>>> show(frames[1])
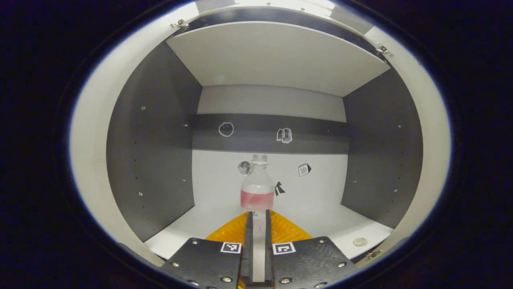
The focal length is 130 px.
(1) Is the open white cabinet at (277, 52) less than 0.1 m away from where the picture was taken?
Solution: Nope
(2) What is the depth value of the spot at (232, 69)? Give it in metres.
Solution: ~0.301 m
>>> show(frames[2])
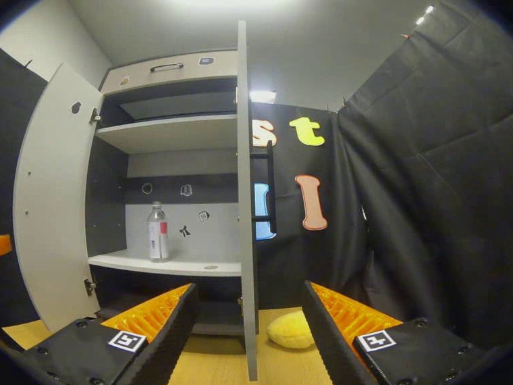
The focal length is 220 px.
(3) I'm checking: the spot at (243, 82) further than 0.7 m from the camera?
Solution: Nope
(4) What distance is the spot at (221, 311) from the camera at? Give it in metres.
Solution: ~0.582 m
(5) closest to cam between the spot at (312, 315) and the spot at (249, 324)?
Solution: The spot at (312, 315)
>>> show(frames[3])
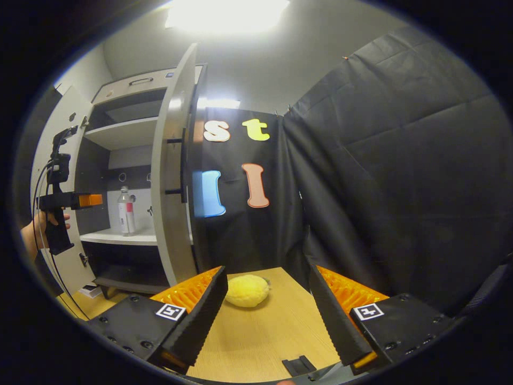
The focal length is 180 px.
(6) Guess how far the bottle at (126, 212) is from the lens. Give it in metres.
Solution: ~0.507 m
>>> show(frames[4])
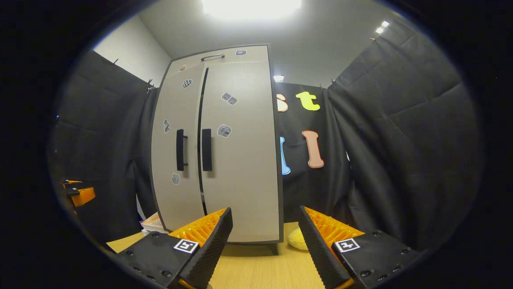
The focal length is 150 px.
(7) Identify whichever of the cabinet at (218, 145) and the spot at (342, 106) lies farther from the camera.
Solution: The spot at (342, 106)
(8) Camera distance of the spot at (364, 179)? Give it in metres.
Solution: ~0.756 m
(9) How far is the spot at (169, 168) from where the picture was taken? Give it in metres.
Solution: ~0.472 m
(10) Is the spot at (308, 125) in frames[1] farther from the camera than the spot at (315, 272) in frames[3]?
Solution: Yep
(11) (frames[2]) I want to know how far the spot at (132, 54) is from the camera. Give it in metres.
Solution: ~1.889 m
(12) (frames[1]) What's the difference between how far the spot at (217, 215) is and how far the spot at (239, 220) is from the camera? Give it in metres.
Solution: ~0.205 m
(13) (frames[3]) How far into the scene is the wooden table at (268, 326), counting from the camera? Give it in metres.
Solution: ~0.395 m
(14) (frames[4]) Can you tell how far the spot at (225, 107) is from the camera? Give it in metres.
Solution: ~0.487 m
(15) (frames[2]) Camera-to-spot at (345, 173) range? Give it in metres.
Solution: ~1.206 m
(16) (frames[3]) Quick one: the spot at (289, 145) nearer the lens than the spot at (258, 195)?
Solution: Nope
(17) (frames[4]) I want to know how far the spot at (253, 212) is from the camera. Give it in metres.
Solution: ~0.434 m
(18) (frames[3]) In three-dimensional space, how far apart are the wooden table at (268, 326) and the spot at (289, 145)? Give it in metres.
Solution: ~1.309 m
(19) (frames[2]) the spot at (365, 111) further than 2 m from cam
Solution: Nope
